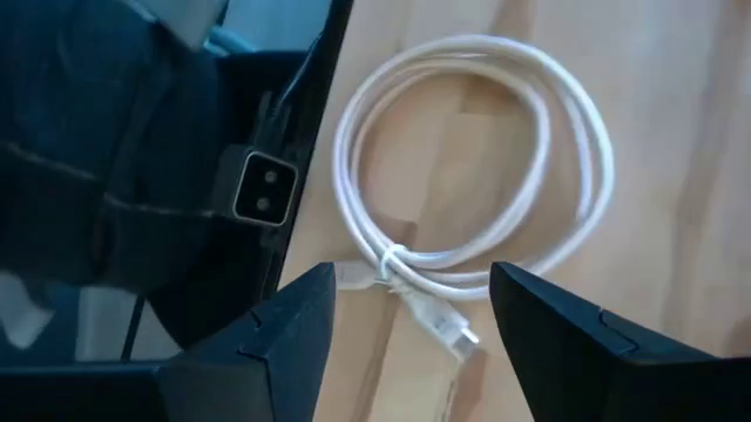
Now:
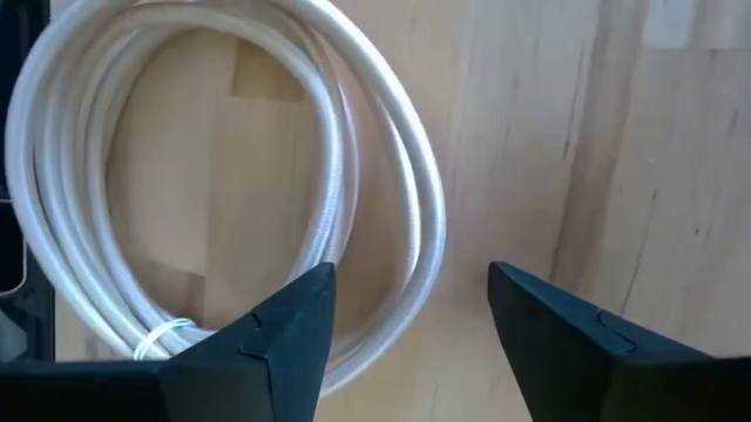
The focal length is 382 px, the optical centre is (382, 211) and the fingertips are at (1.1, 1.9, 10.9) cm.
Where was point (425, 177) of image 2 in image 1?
[603, 173]
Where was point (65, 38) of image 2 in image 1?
[383, 73]
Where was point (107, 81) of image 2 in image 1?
[380, 100]
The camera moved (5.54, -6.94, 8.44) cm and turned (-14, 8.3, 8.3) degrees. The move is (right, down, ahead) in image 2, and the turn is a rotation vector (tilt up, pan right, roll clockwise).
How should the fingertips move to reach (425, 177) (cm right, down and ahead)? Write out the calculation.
Same point in image 1: (603, 173)
Lens distortion: small
With the camera's turn undone = (603, 173) rotated by (14, -8.3, -8.3) degrees = (531, 53)
Parallax in y = 53 - 177 = -124 px
Pixels from centre = 53 - 211 = -158 px
Depth = (focal length · move down - pixels from centre · move ahead) / parallax = (382 · (-6.94) - (-158) · 8.44) / (-124) = (-2651.08 - (-1333.52)) / (-124) = -1317.56 / (-124) = 10.6 cm
Right of the camera = (x - centre x) · depth / focal length = (425 - 382) · 10.6 / 382 = 1.2 cm
Down from the camera = (y - centre y) · depth / focal length = (177 - 211) · 10.6 / 382 = -0.9 cm
From the fingertips = (right, down, depth) - fingertips = (1.2, -0.9, 10.6) - (1.1, 1.9, 10.9) = (0.1, -2.8, -0.3) cm
Is that point where the fingertips would close? no
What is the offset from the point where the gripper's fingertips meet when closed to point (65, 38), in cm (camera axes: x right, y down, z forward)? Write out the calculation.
Same point in image 1: (383, 73)
Lens distortion: small
With the camera's turn undone = (383, 73) rotated by (14, -8.3, -8.3) degrees = (293, -42)
Parallax in x = 293 - 65 = 228 px
Pixels from centre = 293 - 382 = -89 px
Depth = (focal length · move right - pixels from centre · move ahead) / parallax = (382 · 5.54 - (-89) · 8.44) / 228 = (2116.28 - (-751.16)) / 228 = 2867.44 / 228 = 12.6 cm
Right of the camera ≈ -10.6 cm
Down from the camera ≈ -5.8 cm
From the fingertips = (right, down, depth) - fingertips = (-10.6, -5.8, 12.6) - (1.1, 1.9, 10.9) = (-11.7, -7.7, 1.7) cm
Is that point where the fingertips would close? no
